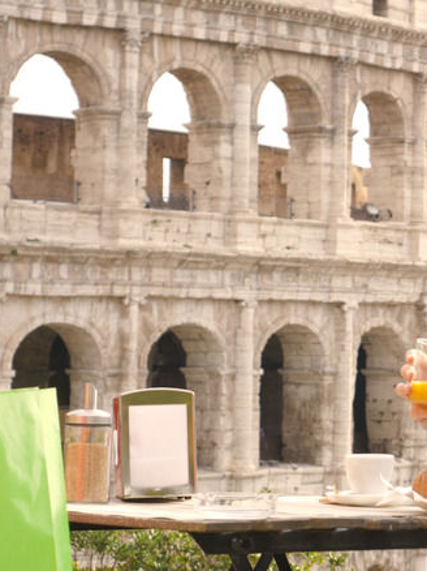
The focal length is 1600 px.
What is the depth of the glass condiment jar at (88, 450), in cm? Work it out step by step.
Edge pixels: (88, 383), (88, 503)
Real size ~ 36.2 cm
Size in the image = 503 - 383 = 120 px
Distance = focal length * real size / size in the image = 1600 * 36.2 / 120 = 482.7 cm
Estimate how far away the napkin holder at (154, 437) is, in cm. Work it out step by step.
Edge pixels: (154, 387), (154, 500)
Real size ~ 34.6 cm
Size in the image = 500 - 387 = 113 px
Distance = focal length * real size / size in the image = 1600 * 34.6 / 113 = 489.9 cm
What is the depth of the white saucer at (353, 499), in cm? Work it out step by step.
Edge pixels: (324, 497), (381, 501)
Real size ~ 16.2 cm
Size in the image = sqrt((381 - 324)**2 + (501 - 497)**2) = 57 px
Distance = focal length * real size / size in the image = 1600 * 16.2 / 57 = 454.7 cm
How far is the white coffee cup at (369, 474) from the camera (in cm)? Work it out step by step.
Edge pixels: (343, 462), (396, 462)
Real size ~ 15.0 cm
Size in the image = 396 - 343 = 53 px
Distance = focal length * real size / size in the image = 1600 * 15.0 / 53 = 452.8 cm
